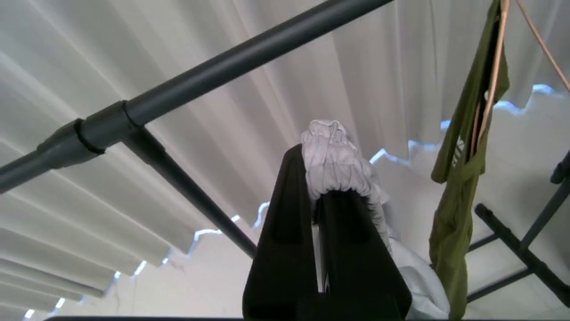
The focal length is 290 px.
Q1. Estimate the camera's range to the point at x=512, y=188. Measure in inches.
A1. 45.7

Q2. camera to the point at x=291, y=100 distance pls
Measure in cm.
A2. 107.5

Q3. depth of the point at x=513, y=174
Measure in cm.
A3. 119.5

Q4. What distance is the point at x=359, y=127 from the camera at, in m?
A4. 1.273

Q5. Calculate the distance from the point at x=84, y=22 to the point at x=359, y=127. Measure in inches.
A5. 40.3

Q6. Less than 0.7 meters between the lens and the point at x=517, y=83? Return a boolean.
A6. false

